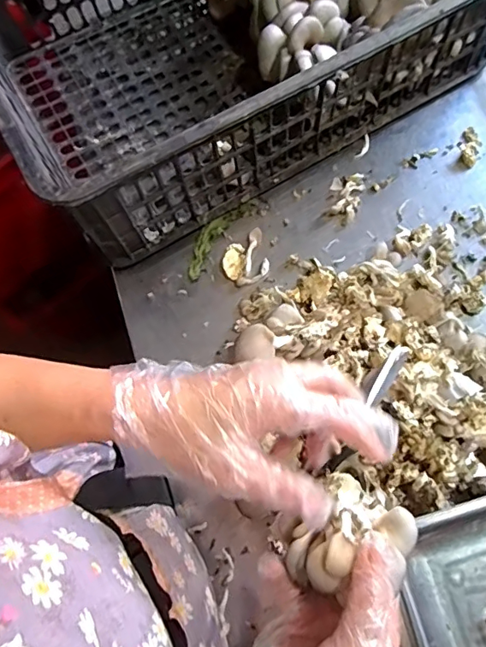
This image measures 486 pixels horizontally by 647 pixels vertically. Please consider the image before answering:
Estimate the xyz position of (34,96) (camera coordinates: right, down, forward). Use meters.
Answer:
(-0.281, -0.314, 0.663)

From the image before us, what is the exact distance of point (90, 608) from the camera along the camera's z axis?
241mm

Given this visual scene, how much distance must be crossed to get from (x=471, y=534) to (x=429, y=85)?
20.68 inches

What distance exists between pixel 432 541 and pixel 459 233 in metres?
0.345

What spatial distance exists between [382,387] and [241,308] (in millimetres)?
177

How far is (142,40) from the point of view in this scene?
0.686 meters

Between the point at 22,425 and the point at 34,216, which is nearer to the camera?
the point at 22,425

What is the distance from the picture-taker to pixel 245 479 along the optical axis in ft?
0.937

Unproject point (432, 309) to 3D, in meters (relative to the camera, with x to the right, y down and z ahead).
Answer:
(0.206, -0.017, 0.509)

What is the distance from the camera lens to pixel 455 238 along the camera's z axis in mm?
542

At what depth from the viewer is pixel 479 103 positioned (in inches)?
23.85

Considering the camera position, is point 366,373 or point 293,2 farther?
point 293,2

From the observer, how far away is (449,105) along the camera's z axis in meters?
0.607

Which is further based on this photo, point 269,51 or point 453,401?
point 269,51

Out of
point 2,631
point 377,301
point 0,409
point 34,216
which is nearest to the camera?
point 2,631

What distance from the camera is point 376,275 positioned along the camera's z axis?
0.538 m

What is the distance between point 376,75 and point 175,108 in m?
0.271

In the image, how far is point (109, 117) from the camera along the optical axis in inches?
25.55

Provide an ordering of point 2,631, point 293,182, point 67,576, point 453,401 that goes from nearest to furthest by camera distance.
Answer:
point 2,631
point 67,576
point 453,401
point 293,182

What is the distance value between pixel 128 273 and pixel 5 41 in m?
0.392

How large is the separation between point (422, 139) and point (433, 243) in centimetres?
15.6

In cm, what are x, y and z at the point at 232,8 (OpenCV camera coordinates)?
(-1.3, -44.6, 65.1)

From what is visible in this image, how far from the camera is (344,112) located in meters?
0.554
